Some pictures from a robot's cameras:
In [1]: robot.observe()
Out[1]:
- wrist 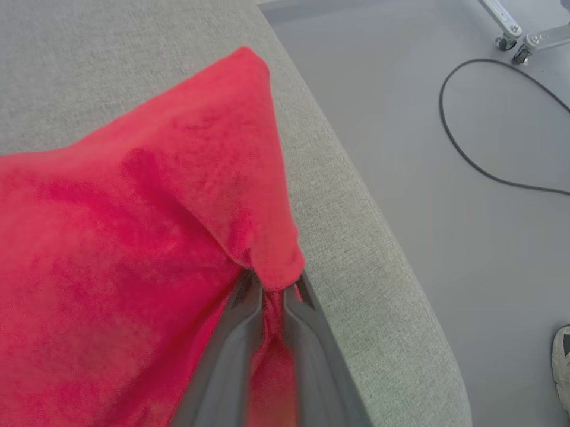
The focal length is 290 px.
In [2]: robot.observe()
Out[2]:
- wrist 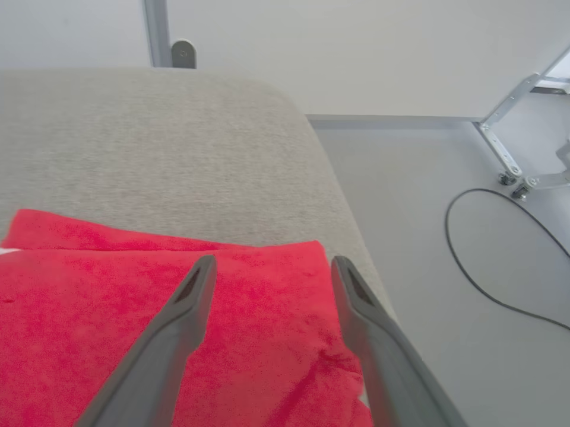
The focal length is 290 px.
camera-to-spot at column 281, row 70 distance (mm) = 551
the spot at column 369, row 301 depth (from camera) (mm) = 85
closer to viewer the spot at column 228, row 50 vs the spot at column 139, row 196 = spot at column 139, row 196
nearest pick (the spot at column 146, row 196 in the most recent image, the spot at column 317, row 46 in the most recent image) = spot at column 146, row 196 in the most recent image
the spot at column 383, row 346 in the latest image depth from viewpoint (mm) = 68
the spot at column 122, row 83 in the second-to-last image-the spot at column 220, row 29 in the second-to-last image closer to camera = spot at column 122, row 83 in the second-to-last image
